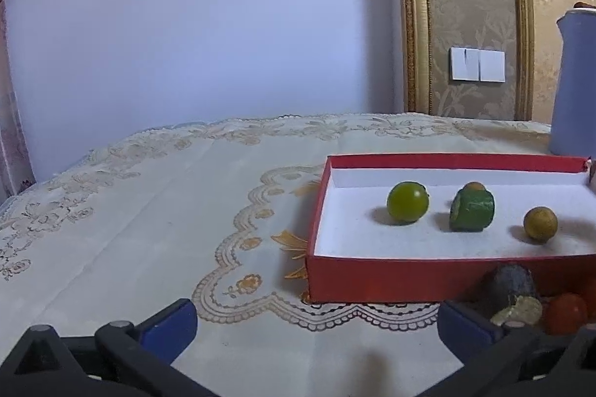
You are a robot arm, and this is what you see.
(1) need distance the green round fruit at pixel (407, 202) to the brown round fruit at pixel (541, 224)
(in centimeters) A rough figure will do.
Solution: 11 centimeters
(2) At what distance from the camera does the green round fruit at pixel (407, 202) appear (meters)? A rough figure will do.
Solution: 0.29 meters
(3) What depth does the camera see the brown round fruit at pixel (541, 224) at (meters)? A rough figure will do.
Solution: 0.25 meters
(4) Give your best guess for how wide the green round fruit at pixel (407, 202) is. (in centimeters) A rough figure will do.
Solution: 4 centimeters
